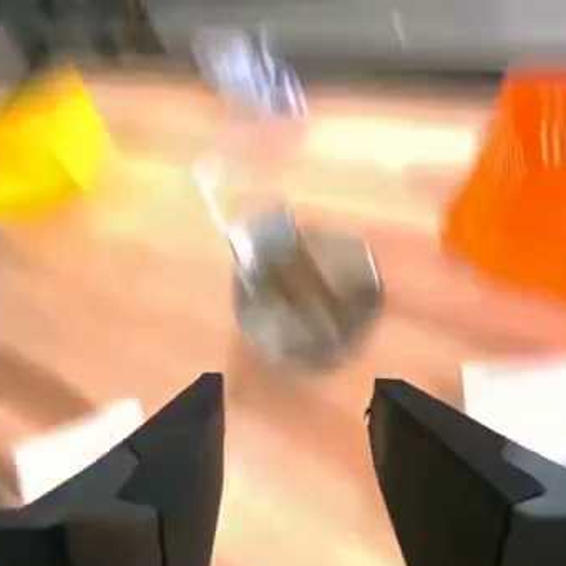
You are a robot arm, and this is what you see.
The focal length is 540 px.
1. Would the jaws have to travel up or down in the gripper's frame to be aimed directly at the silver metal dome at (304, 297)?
Down
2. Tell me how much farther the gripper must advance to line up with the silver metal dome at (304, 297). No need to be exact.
23 cm
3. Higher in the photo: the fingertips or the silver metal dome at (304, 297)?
The silver metal dome at (304, 297)
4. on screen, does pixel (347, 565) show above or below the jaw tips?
Below
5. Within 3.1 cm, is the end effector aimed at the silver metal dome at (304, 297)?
Nope
